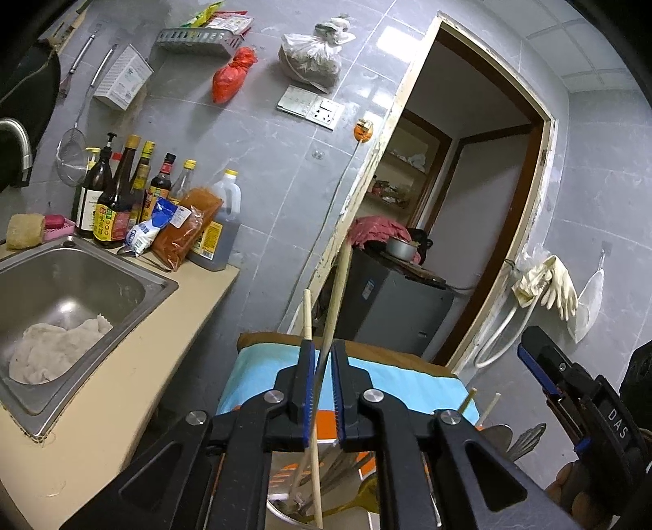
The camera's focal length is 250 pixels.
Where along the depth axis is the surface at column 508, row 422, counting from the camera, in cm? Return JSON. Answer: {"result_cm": 65.5}
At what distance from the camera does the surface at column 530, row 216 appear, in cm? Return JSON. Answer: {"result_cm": 75.1}
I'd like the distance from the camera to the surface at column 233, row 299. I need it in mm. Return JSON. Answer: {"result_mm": 723}
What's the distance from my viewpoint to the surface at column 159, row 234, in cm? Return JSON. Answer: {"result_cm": 50.7}
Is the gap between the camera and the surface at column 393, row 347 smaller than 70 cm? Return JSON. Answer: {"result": false}
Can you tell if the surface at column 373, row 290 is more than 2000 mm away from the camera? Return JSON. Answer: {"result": false}
